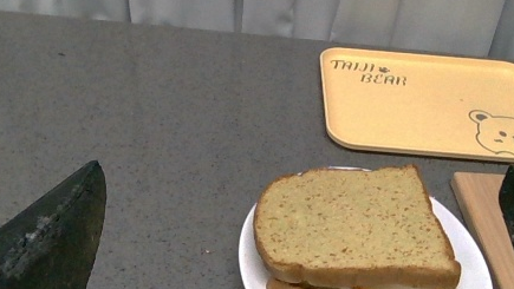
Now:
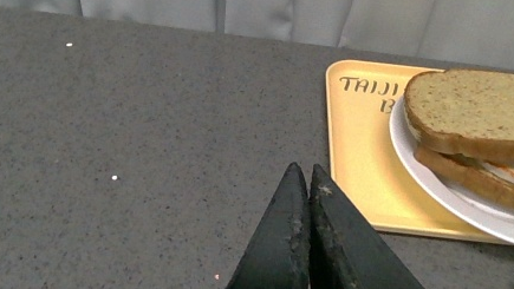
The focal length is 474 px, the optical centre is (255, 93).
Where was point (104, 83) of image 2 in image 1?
[156, 66]
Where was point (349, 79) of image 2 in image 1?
[337, 61]
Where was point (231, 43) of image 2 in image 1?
[247, 38]
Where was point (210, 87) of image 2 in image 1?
[235, 67]
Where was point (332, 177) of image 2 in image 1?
[326, 119]
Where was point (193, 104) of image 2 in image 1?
[223, 78]
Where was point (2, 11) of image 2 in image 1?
[69, 19]
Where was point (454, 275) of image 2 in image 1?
hidden
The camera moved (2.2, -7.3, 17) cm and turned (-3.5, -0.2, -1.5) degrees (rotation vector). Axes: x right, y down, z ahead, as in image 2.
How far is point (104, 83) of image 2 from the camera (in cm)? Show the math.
In image 1: (156, 66)
Lens distortion: small
Without the rotation = (156, 66) rotated by (3.5, 0.2, 1.5) degrees = (158, 34)
Parallax in x = 158 - 104 = 54 px
Pixels from centre = 158 - 255 = -97 px
Depth = (focal length · move right - pixels from centre · move ahead) / parallax = (474 · 2.2 - (-97) · 17) / 54 = (1042.8 - (-1649)) / 54 = 2691.8 / 54 = 49.8 cm
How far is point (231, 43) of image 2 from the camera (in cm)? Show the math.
In image 1: (247, 38)
Lens distortion: small
Without the rotation = (247, 38) rotated by (3.5, 0.2, 1.5) degrees = (250, 8)
Parallax in y = 8 - 43 = -35 px
Pixels from centre = 8 - 93 = -85 px
Depth = (focal length · move down - pixels from centre · move ahead) / parallax = (474 · (-7.3) - (-85) · 17) / (-35) = (-3460.2 - (-1445)) / (-35) = -2015.2 / (-35) = 57.6 cm
